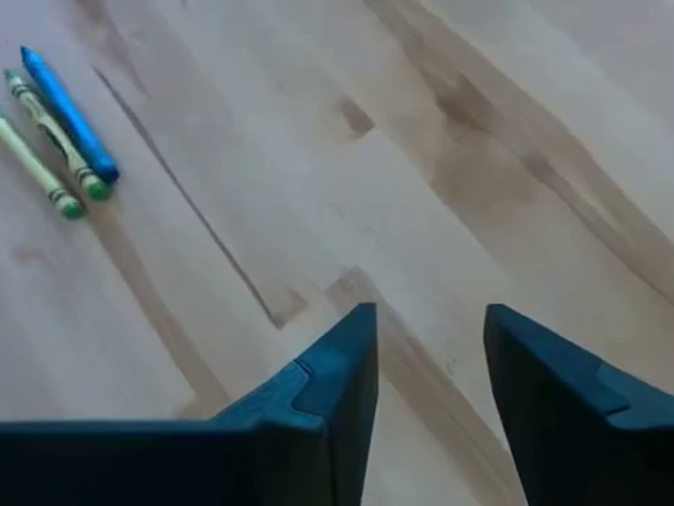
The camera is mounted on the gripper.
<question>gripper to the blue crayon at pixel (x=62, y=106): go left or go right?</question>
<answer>left</answer>
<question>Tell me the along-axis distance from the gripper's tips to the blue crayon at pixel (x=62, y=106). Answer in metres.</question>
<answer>0.134</answer>
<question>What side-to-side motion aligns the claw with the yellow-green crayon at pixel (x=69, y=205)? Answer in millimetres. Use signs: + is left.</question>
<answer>163</answer>
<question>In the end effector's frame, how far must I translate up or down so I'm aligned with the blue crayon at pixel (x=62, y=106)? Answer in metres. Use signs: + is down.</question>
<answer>-0.044</answer>
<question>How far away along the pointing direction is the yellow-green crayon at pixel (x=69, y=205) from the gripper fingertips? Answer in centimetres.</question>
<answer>10.7</answer>
